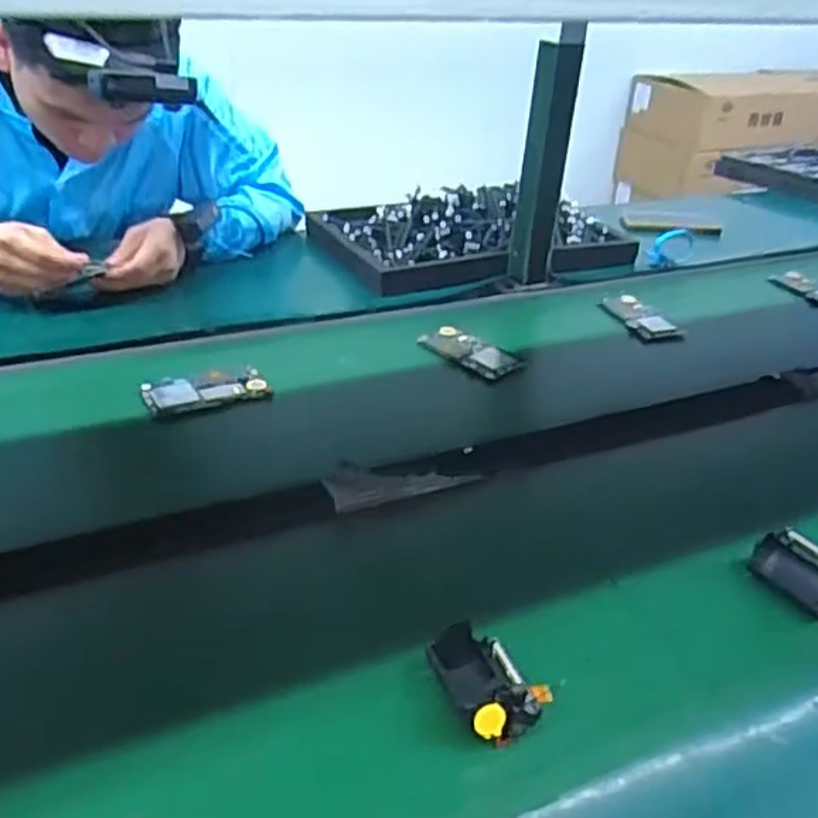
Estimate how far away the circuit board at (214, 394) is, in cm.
85.1
